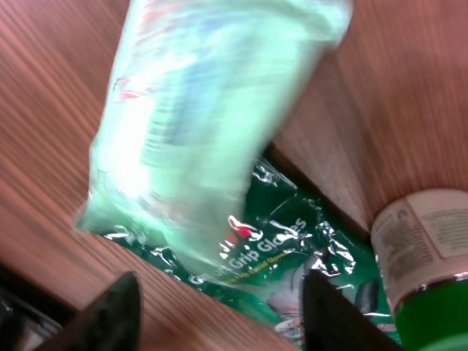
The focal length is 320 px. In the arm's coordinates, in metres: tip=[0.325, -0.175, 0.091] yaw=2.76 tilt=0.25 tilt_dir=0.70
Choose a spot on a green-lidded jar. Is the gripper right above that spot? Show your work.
Green-lidded jar: pixel (457, 267)
Spot straight below the gripper: (242, 139)
Error right in the image ≈ 0.101 m
Error up in the image ≈ -0.031 m
Image right, in the arm's axes = (cos(yaw), sin(yaw)) = (cos(2.76), sin(2.76)) = (-0.928, 0.372)
Image up, in the arm's axes = (-sin(yaw), cos(yaw)) = (-0.372, -0.928)
Move = error right * image right + error up * image up = 0.101 * (-0.928, 0.372) + (-0.031) * (-0.372, -0.928) = (-0.082, 0.066) m
Goal = tip + move = (0.325, -0.175) + (-0.082, 0.066) = (0.243, -0.109) m
Length of the move = sqrt((-0.082)^2 + 0.066^2) = 0.105 m
Lined up (within 0.02 m)? 0.105 >= 0.02, so no
